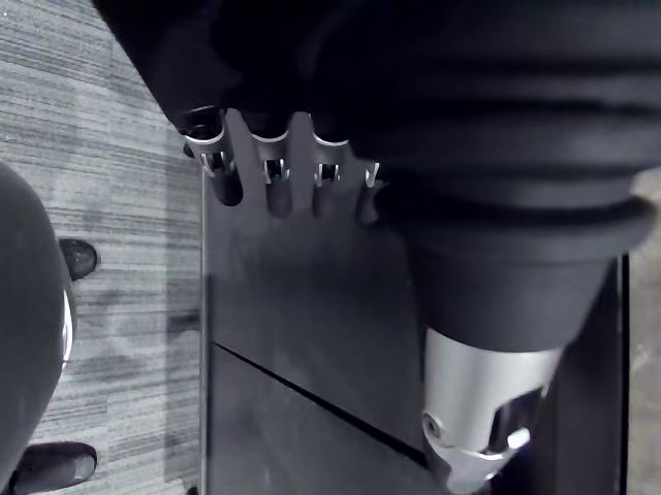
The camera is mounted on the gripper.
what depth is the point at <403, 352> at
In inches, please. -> About 5.0 in
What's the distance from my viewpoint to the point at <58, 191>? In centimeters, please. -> About 49.6 cm
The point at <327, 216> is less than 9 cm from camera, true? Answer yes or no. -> No
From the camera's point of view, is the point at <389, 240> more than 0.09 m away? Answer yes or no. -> Yes
